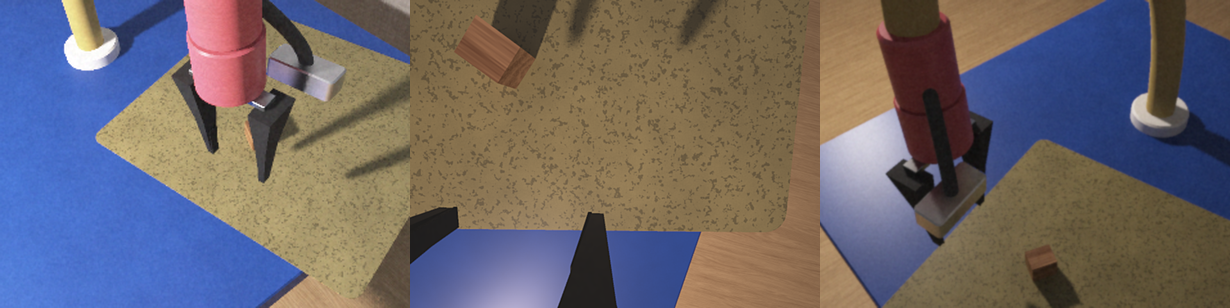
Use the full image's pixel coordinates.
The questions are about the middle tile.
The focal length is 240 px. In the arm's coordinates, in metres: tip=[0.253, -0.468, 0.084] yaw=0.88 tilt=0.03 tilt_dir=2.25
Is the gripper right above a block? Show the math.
Block: pixel (494, 54)
Where the gripper would land: (558, 183)
Gap right in the picture ≈ -0.033 m
Gap up in the picture ≈ 0.088 m
Picture right, in the arm's axes = (cos(yaw), sin(yaw)) = (cos(0.88), sin(0.88)) = (0.637, 0.771)
Picture up, in the arm's axes = (-sin(yaw), cos(yaw)) = (-0.771, 0.637)
Move = gap right × picture right + gap up × picture up = -0.033 × (0.637, 0.771) + 0.088 × (-0.771, 0.637) = (-0.089, 0.031) m
New position = tip + move = (0.253, -0.468) + (-0.089, 0.031) = (0.164, -0.437) m
Distance to move = √((-0.089)² + 0.031²) = 0.094 m
Lined up (within 0.02 m)? 0.094 ≥ 0.02, so no
